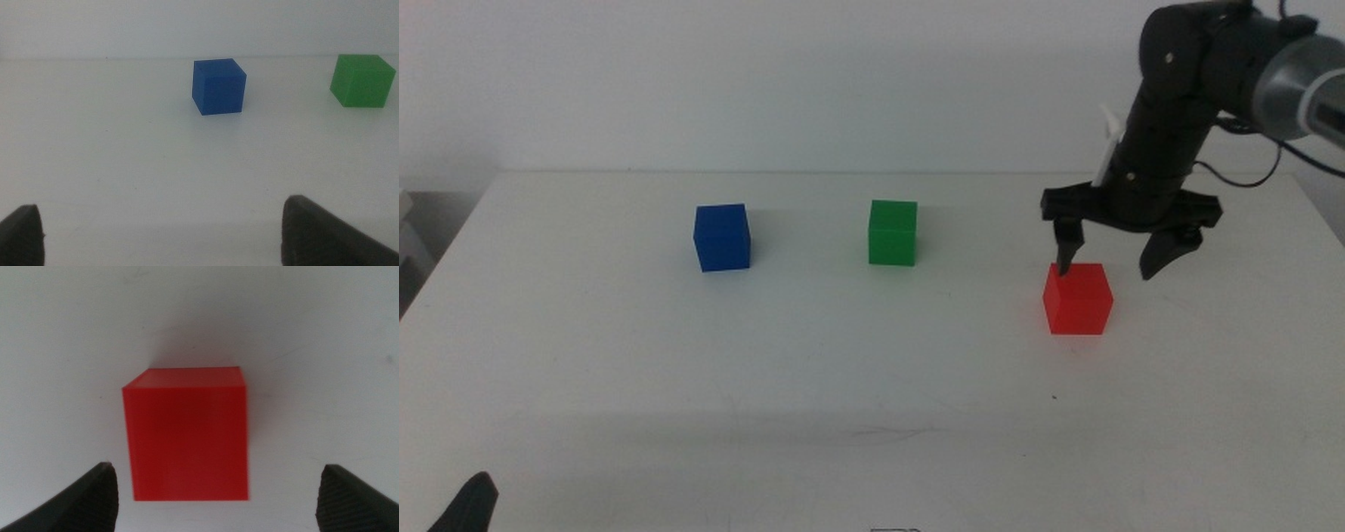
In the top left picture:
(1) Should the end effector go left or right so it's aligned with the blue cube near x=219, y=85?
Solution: Compared with the jaws, the blue cube near x=219, y=85 is off to the right.
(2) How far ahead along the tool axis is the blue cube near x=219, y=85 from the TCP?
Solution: The approach depth from the fingertips to the blue cube near x=219, y=85 is about 35.0 centimeters.
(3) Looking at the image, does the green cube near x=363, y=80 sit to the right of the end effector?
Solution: yes
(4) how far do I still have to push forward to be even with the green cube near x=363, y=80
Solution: The forward offset of the green cube near x=363, y=80 from the gripper's fingertips along the gripper's pointing direction is 36.5 centimeters.
